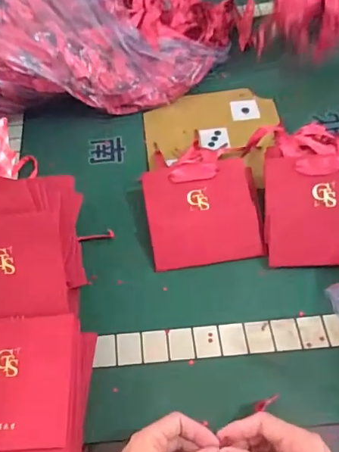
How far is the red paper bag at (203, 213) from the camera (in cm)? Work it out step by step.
Edges: (194, 140), (214, 264)
Physical size ≈ 17.1 cm
Apparent size = √((214 − 194)² + (264 − 140)²) = 126 px
Focal length ≈ 430 px
Depth = focal length × physical size / apparent size = 430 × 17.1 / 126 = 58.4 cm
